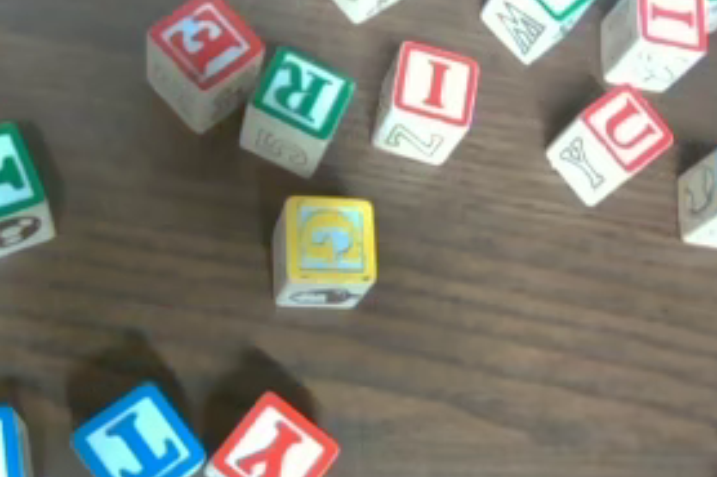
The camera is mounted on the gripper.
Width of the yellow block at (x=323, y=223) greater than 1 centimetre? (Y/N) Y.
